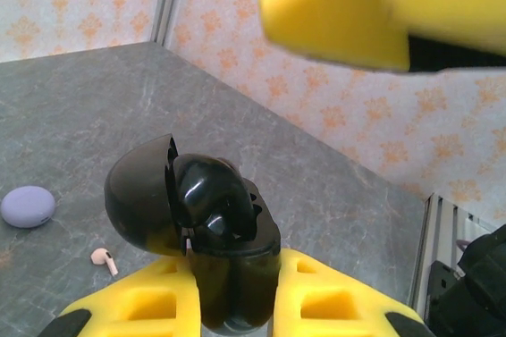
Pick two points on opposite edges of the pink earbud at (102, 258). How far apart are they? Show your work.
Physical span ≈ 3.3 cm
Edges: (94, 250), (117, 274)
Span in the image = √((117 − 94)² + (274 − 250)²) = 33 px
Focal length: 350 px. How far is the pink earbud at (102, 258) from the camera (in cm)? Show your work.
Depth = focal length × physical span / span in the image = 350 × 3.3 / 33 = 35.0 cm
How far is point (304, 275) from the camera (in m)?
0.07
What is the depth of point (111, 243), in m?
0.37
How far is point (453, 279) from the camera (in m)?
0.49
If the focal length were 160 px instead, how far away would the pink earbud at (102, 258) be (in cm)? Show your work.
Depth = focal length × physical span / span in the image = 160 × 3.3 / 33 = 16.0 cm
